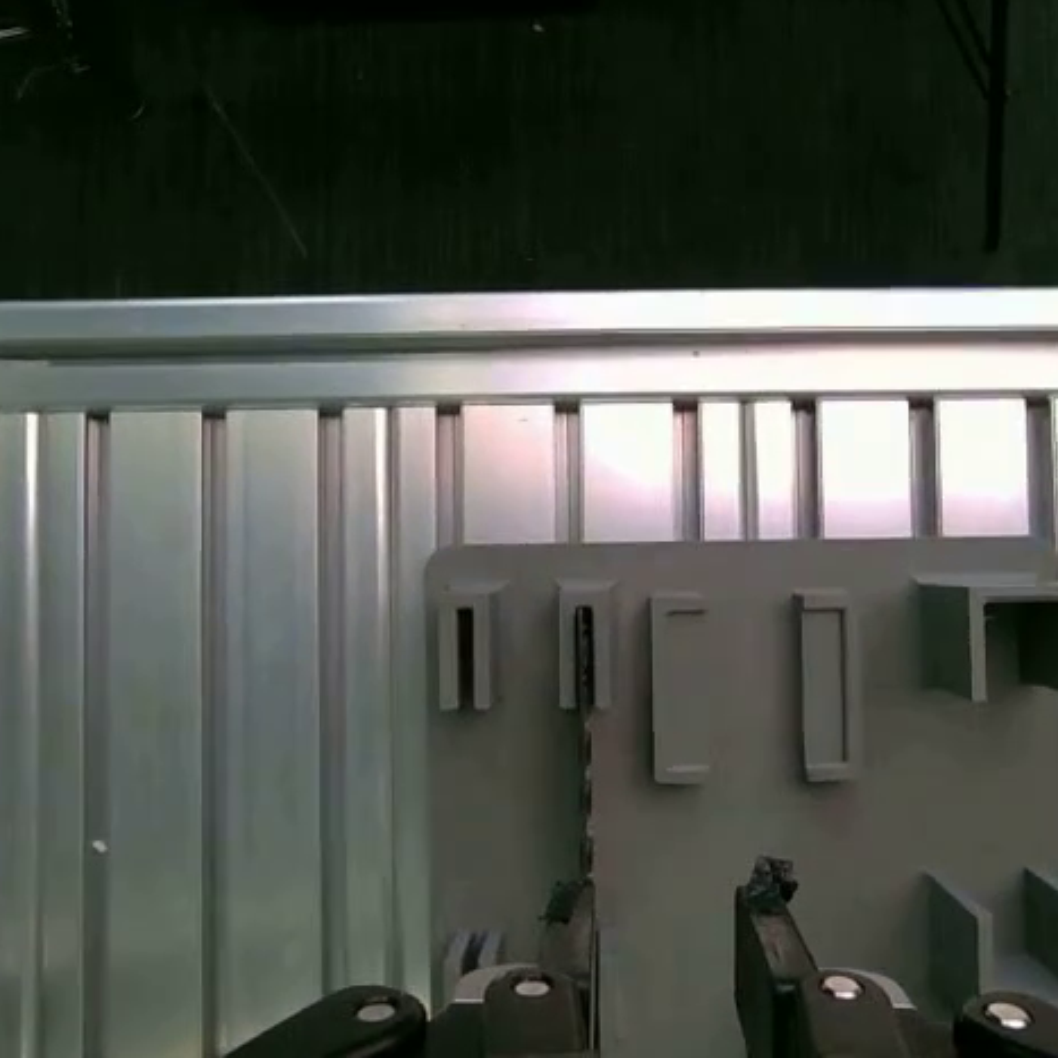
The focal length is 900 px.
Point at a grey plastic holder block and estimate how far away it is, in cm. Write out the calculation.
Location: (830, 655)
Endpoints: (825, 589), (836, 781)
Apparent size = √((836 - 825)² + (781 - 589)²) = 192 px
Real size ≈ 6.0 cm
Depth = focal length × real size / apparent size = 900 × 6.0 / 192 = 28.1 cm
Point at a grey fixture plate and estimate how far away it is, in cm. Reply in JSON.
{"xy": [798, 712], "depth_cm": 29.1}
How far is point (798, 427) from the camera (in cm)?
30.4
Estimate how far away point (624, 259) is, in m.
1.116
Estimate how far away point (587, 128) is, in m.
1.130
